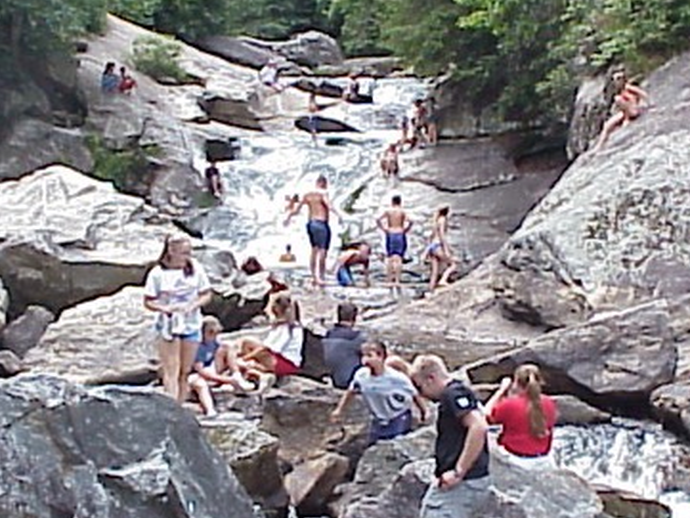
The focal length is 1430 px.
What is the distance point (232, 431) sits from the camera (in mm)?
11456

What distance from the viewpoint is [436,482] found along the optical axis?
8117 millimetres

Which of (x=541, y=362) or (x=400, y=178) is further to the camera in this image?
(x=400, y=178)

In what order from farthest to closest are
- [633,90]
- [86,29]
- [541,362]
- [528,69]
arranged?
[86,29]
[528,69]
[633,90]
[541,362]

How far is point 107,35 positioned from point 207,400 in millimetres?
25833

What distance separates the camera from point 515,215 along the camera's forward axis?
2706 cm

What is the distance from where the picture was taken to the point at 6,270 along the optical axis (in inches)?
754

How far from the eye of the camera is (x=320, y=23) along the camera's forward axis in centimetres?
5207

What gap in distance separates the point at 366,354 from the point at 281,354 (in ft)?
9.53

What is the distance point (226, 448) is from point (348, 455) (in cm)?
138

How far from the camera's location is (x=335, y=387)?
13929mm

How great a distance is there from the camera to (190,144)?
1272 inches

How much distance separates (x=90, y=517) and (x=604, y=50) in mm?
18135

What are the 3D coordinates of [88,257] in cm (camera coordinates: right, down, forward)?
(-352, -3, 1975)

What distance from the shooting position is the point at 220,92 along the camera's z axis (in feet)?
119

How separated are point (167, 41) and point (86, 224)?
17.1 meters

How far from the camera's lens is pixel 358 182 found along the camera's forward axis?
29.9 meters

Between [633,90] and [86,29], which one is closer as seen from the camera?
[633,90]

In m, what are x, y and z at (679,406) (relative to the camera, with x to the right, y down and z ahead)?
(3.28, 1.44, 13.90)

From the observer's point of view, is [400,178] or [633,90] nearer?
[633,90]

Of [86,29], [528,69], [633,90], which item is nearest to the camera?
[633,90]

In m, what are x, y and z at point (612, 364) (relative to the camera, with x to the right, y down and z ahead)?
(2.80, 1.10, 14.84)

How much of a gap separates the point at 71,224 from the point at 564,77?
31.7 ft
